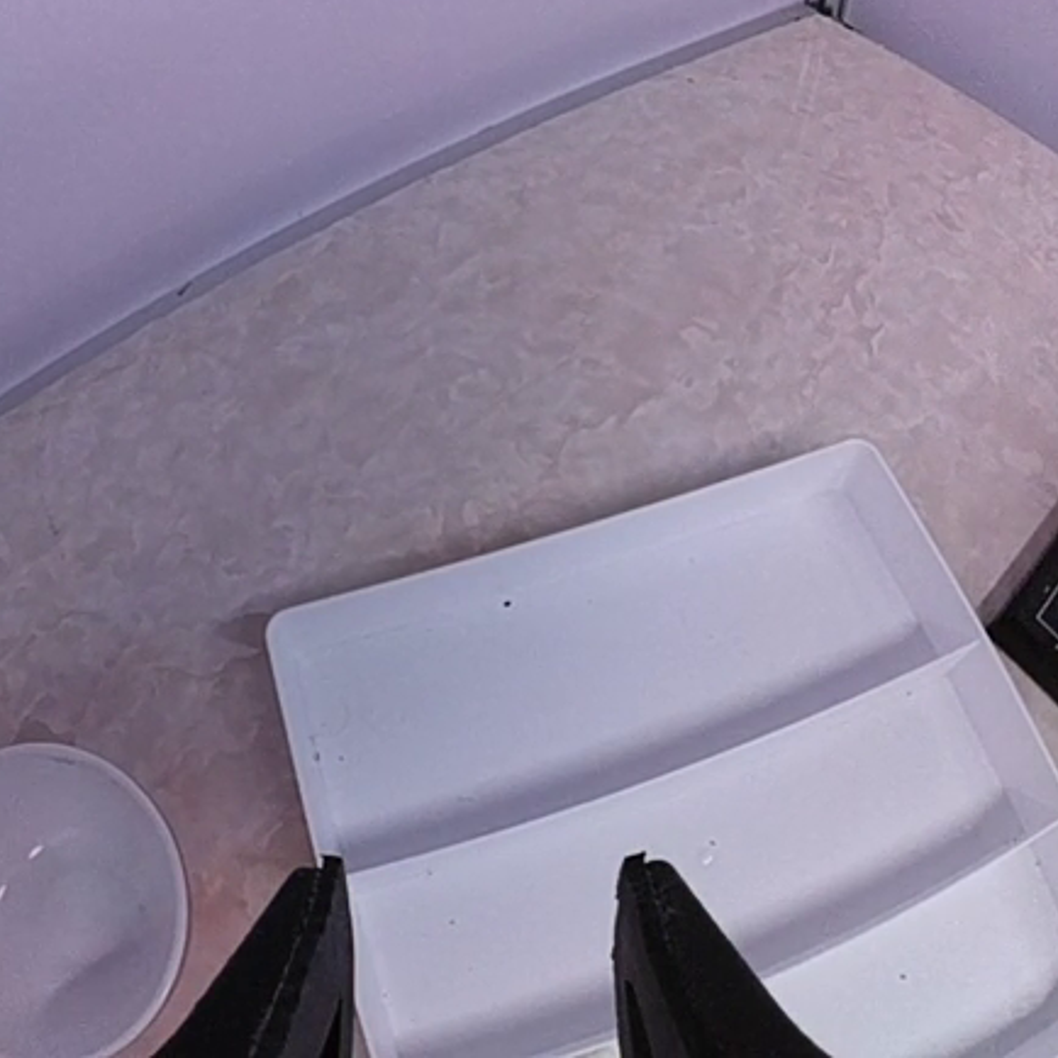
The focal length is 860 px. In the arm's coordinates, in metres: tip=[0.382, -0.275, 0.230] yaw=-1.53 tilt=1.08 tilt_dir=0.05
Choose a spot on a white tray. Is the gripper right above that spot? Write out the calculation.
White tray: pixel (742, 681)
Spot straight below the gripper: (504, 974)
Offset right in the picture ≈ 0.100 m
Offset up in the picture ≈ 0.109 m
Picture right, in the arm's axes = (cos(yaw), sin(yaw)) = (cos(-1.53), sin(-1.53)) = (0.041, -0.999)
Picture up, in the arm's axes = (-sin(yaw), cos(yaw)) = (0.999, 0.041)
Move = offset right × picture right + offset up × picture up = 0.100 × (0.041, -0.999) + 0.109 × (0.999, 0.041) = (0.113, -0.095) m
Target = tip + move = (0.382, -0.275) + (0.113, -0.095) = (0.495, -0.370) m
Length of the move = √(0.113² + (-0.095)²) = 0.148 m
Lined up (within 0.02 m)? 0.148 ≥ 0.02, so no
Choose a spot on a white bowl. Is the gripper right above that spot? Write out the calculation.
White bowl: pixel (42, 876)
Spot straight below the gripper: (504, 974)
Offset right in the picture ≈ -0.174 m
Offset up in the picture ≈ 0.026 m
Picture right, in the arm's axes = (cos(yaw), sin(yaw)) = (cos(-1.53), sin(-1.53)) = (0.041, -0.999)
Picture up, in the arm's axes = (-sin(yaw), cos(yaw)) = (0.999, 0.041)
Move = offset right × picture right + offset up × picture up = -0.174 × (0.041, -0.999) + 0.026 × (0.999, 0.041) = (0.019, 0.175) m
Target = tip + move = (0.382, -0.275) + (0.019, 0.175) = (0.401, -0.100) m
Length of the move = √(0.019² + 0.175²) = 0.176 m
Lined up (within 0.02 m)? 0.176 ≥ 0.02, so no
